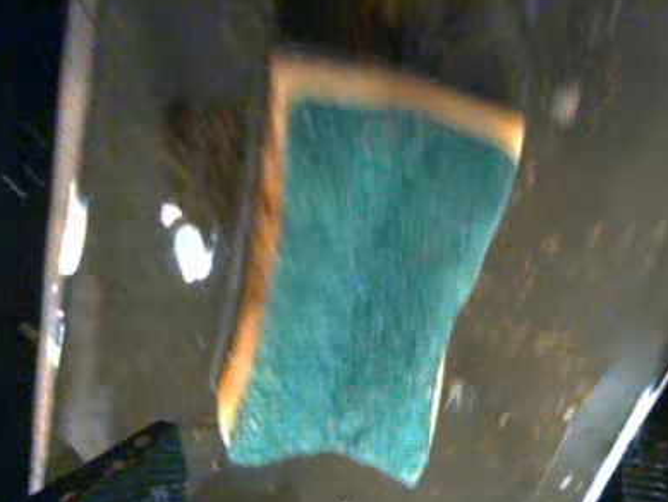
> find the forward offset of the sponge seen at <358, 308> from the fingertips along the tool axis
0.032 meters.
